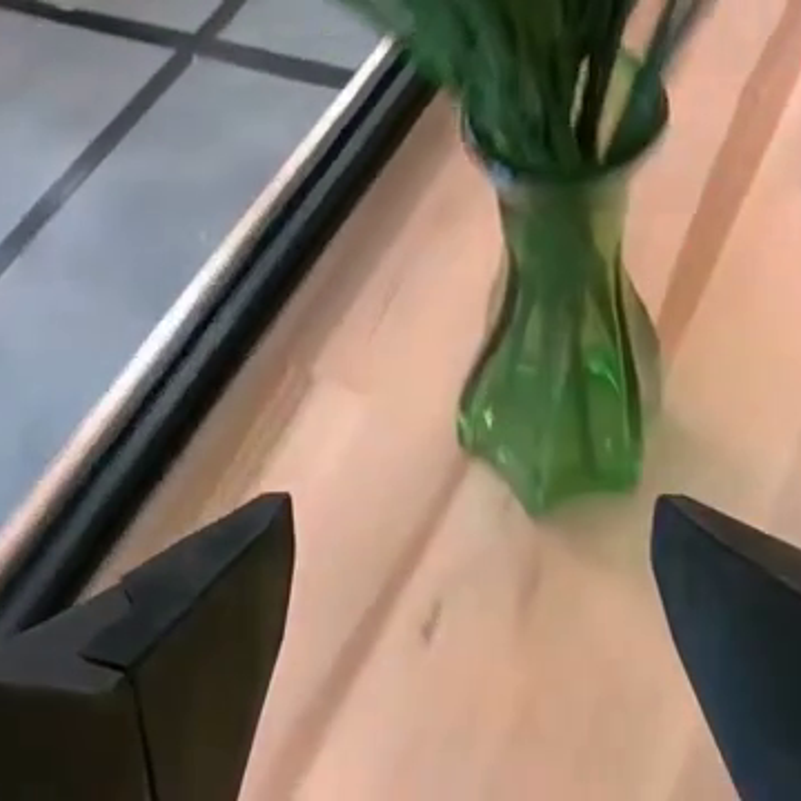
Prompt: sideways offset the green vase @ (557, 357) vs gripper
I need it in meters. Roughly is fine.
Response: right by 0.02 m

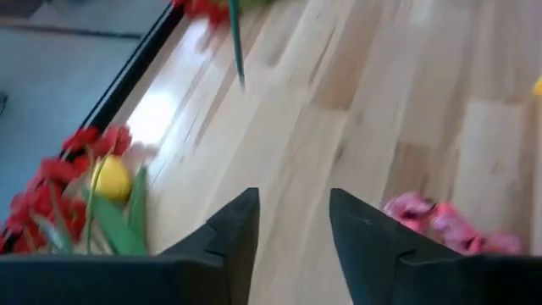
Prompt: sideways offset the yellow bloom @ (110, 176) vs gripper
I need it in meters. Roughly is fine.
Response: left by 0.16 m

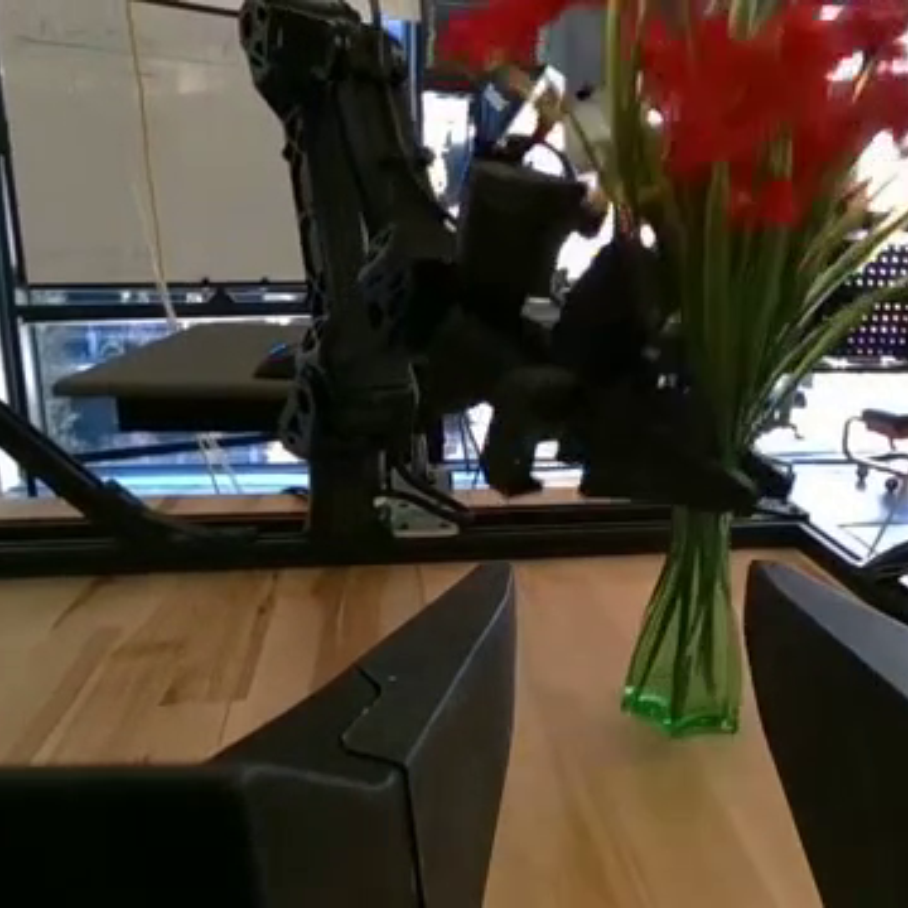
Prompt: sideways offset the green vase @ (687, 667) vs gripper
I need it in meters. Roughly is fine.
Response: right by 0.05 m

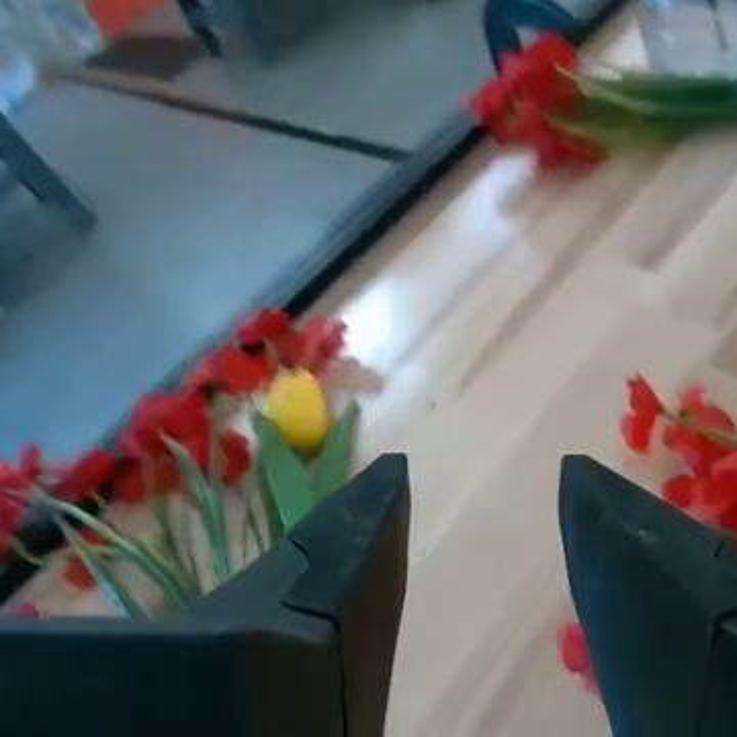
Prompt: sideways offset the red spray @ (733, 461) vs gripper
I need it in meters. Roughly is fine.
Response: right by 0.10 m

